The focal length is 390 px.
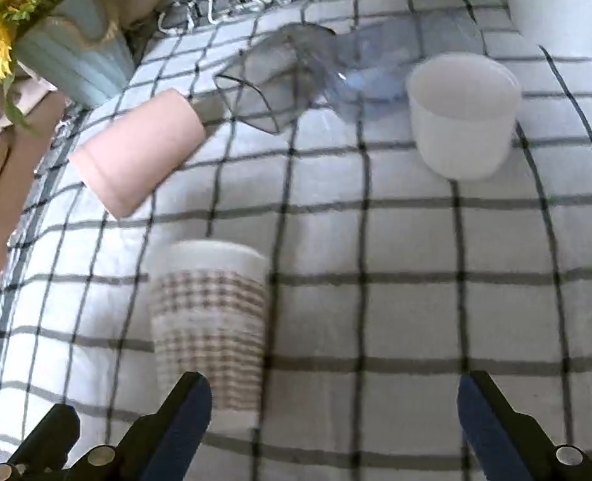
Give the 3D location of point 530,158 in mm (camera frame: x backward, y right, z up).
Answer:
(-229, 159, 60)

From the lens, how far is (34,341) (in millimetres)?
293

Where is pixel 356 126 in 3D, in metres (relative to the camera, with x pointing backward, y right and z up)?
(-0.288, 0.045, 0.088)

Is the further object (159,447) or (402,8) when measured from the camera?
(402,8)

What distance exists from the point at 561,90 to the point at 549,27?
2.81 inches

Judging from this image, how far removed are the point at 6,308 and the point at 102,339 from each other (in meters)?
0.177

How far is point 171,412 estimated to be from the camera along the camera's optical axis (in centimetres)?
8.5

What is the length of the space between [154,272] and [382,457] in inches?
6.02

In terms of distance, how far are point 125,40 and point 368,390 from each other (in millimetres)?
548

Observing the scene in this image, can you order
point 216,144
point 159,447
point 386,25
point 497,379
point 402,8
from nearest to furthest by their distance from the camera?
point 159,447 < point 497,379 < point 386,25 < point 216,144 < point 402,8

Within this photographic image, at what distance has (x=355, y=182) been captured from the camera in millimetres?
262

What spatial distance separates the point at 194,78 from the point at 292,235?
0.254 m

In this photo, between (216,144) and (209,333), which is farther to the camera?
(216,144)

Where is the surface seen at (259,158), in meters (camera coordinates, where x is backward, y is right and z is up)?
(-0.300, -0.029, 0.064)

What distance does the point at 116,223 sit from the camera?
0.320 metres

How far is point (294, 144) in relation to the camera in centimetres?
29.7

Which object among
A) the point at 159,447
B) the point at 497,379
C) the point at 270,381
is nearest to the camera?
the point at 159,447

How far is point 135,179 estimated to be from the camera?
11.37 inches

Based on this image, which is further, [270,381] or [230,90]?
[230,90]

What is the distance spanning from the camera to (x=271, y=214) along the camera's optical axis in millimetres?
269

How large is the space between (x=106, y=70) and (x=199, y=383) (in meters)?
0.469

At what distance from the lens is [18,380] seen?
0.917 ft

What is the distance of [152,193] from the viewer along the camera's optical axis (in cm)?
32.1
